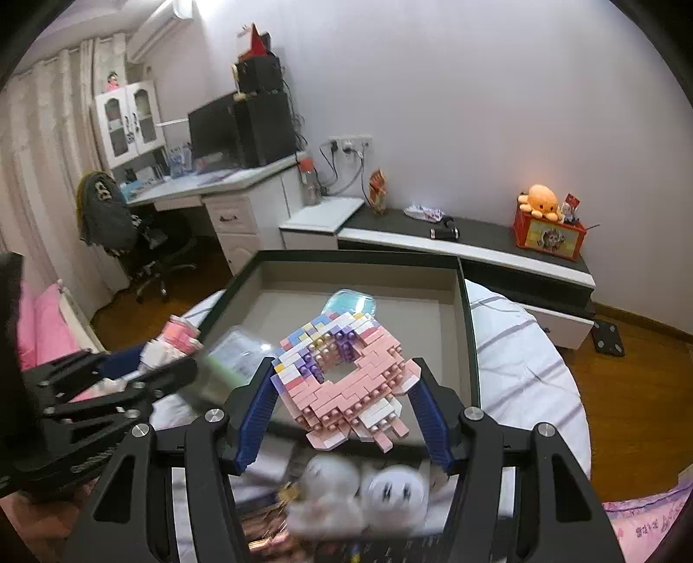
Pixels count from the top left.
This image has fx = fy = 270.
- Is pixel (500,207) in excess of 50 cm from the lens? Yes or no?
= Yes
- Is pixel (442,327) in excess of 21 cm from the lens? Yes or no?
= Yes
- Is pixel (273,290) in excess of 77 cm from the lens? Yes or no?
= No
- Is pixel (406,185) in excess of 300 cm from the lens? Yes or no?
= No
